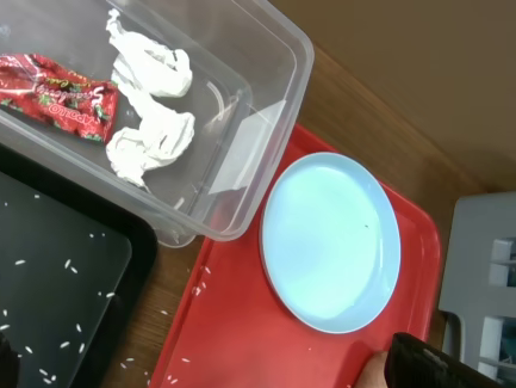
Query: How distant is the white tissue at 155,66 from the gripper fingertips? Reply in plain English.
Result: The straight-line distance between the gripper tips and the white tissue at 155,66 is 0.279 m.
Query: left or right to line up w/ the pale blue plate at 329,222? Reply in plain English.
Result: The lateral correction needed for the pale blue plate is to the right.
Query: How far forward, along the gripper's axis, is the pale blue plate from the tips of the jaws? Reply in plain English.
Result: The forward distance from the fingertips along the gripper's axis to the pale blue plate is 0.302 m.
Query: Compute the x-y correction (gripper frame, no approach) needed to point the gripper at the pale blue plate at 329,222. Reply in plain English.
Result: In the gripper's frame, pointing the fingers straight at the pale blue plate at 329,222 calls for a shift of 0.138 m to the right and 0.118 m down.
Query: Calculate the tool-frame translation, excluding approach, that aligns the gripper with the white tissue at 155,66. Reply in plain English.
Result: Aligning the claw with the white tissue at 155,66 in the gripper's own frame takes 0.038 m to the left and 0.043 m up.
